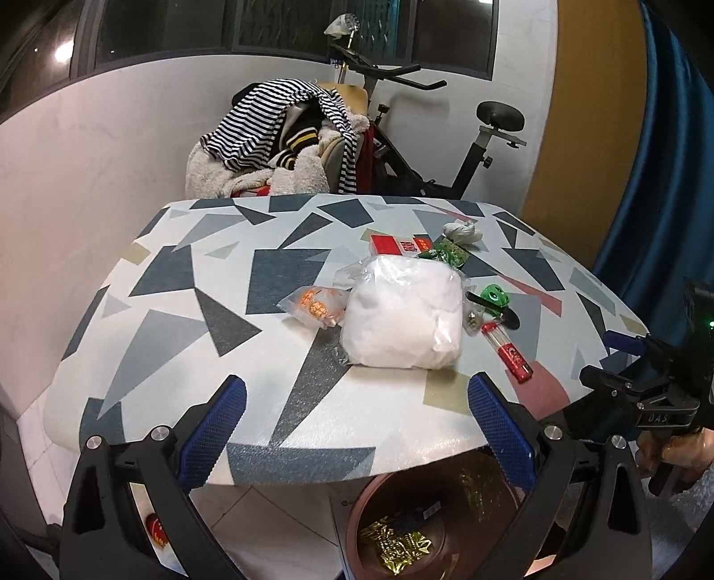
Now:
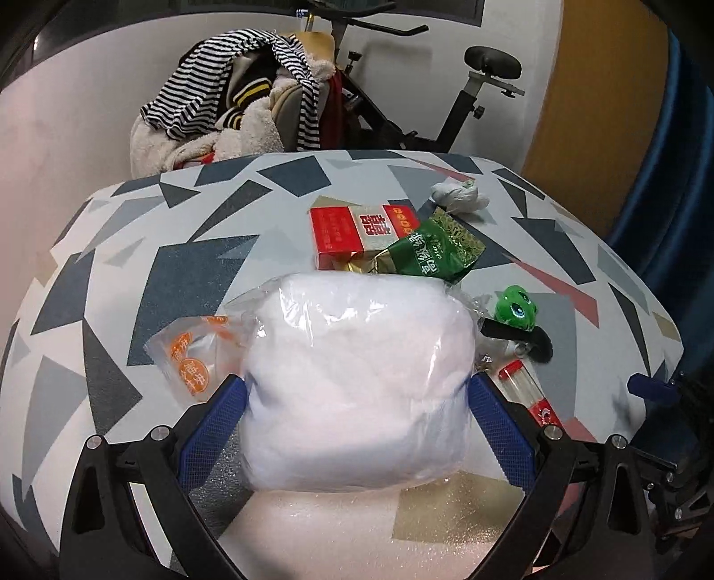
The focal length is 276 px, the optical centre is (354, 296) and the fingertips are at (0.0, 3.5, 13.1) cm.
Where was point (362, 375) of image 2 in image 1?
[411, 295]
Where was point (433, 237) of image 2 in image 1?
[441, 251]
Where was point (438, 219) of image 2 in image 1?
[445, 244]
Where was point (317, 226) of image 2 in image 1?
[375, 244]
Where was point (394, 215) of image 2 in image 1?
[419, 242]
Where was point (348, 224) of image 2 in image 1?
[393, 244]
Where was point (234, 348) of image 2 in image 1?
[338, 297]
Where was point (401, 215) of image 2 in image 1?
[423, 243]
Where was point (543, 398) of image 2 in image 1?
[510, 342]
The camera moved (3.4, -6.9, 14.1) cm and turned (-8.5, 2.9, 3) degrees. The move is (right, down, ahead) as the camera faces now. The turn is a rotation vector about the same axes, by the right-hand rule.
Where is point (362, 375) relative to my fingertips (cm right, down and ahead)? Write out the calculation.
In image 1: (411, 295)
Lens distortion: small
Corrected for the turn = (411, 295) rotated by (8.5, -2.9, -3) degrees = (396, 251)
Disparity in y = 251 − 375 = -124 px
Pixels from centre = 251 − 296 = -45 px
Depth = (focal length × move down − pixels from centre × move ahead) / disparity = (276 × (-6.9) − (-45) × 14.1) / (-124) = (-1904.4 − (-634.5)) / (-124) = -1269.9 / (-124) = 10.2 cm
Right of the camera = (x − centre x) × depth / focal length = (362 − 354) × 10.2 / 276 = 0.3 cm
Down from the camera = (y − centre y) × depth / focal length = (375 − 296) × 10.2 / 276 = 2.9 cm
Offset = (right, down, depth) − fingertips = (0.3, 2.9, 10.2) − (0.0, 3.5, 13.1) = (0.3, -0.6, -2.9) cm
Between the fingers? maybe
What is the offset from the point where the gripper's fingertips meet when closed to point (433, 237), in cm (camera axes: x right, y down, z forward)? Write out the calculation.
In image 1: (441, 251)
Lens distortion: small
Corrected for the turn = (441, 251) rotated by (8.5, -2.9, -3) degrees = (425, 204)
Disparity in y = 204 − 237 = -33 px
Pixels from centre = 204 − 296 = -92 px
Depth = (focal length × move down − pixels from centre × move ahead) / disparity = (276 × (-6.9) − (-92) × 14.1) / (-33) = (-1904.4 − (-1297.2)) / (-33) = -607.2 / (-33) = 18.4 cm
Right of the camera ≈ 5.5 cm
Down from the camera ≈ -4.1 cm
Offset = (right, down, depth) − fingertips = (5.5, -4.1, 18.4) − (0.0, 3.5, 13.1) = (5.5, -7.6, 5.3) cm
Between the fingers? no
